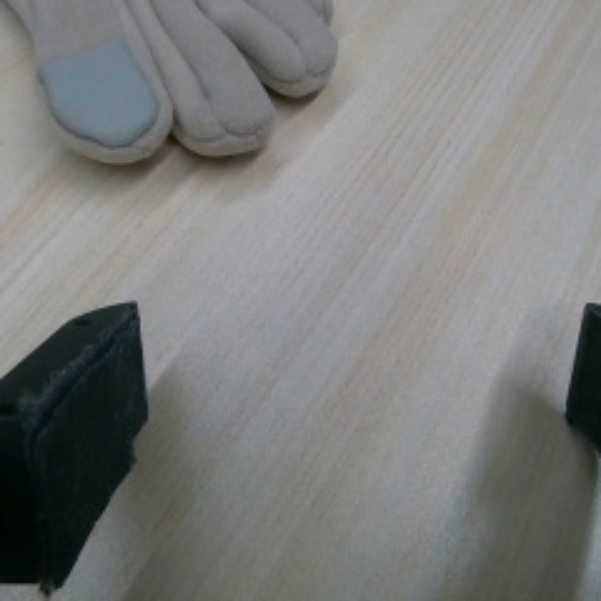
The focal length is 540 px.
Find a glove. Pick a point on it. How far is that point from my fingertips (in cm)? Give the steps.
Where the fingertips would meet: pixel (360, 331), depth ≈ 11.2 cm
Glove: pixel (154, 66), depth ≈ 12.5 cm
Forward = object depth - fingertip depth = 12.5 - 11.2 = 1.3 cm
Right of the fingertips ≈ -4.6 cm
Down from the fingertips ≈ -6.1 cm
Total distance = sqrt(forward^2 + right^2 + down^2) = sqrt(1.3^2 + (-4.6)^2 + (-6.1)^2) = 7.7 cm
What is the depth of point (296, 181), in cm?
12.9
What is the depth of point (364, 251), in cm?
12.0
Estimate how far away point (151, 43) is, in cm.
12.8
